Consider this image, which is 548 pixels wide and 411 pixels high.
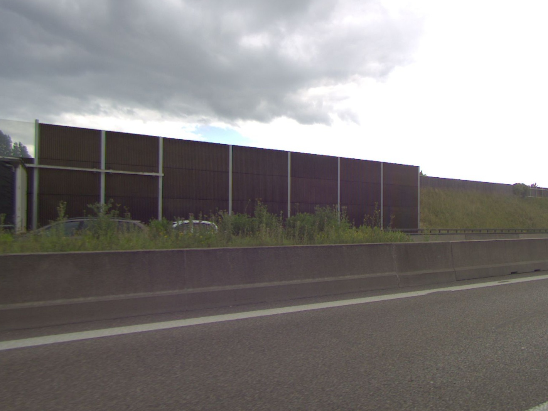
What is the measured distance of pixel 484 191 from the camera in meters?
59.7

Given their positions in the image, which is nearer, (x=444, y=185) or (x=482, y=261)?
(x=482, y=261)

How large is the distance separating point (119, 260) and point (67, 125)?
21.7 m

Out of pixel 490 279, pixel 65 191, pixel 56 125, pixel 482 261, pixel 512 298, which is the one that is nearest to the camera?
pixel 512 298

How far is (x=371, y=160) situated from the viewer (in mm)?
34921

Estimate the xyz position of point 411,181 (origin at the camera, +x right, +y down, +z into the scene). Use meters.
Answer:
(13.76, -2.28, 37.31)

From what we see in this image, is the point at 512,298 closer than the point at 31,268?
No

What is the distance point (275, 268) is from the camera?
265 inches

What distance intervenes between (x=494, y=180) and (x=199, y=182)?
2149 inches

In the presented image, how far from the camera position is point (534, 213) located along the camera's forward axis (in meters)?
57.8

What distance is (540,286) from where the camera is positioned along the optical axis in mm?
7968

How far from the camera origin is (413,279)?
8.16m

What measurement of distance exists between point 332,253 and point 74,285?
4357 mm

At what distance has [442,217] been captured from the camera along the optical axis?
46.7 meters

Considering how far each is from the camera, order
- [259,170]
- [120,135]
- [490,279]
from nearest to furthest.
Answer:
1. [490,279]
2. [120,135]
3. [259,170]

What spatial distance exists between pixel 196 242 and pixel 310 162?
84.1 ft

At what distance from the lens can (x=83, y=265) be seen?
17.7 ft

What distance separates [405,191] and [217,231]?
32.2m

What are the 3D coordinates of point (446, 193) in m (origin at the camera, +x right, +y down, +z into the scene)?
(25.06, -1.66, 53.72)

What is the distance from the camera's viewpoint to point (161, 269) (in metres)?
5.84

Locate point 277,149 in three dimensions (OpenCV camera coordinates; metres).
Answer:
(0.32, -4.33, 30.43)

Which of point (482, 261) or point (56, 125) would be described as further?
point (56, 125)

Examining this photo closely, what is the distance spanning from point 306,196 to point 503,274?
2236 centimetres
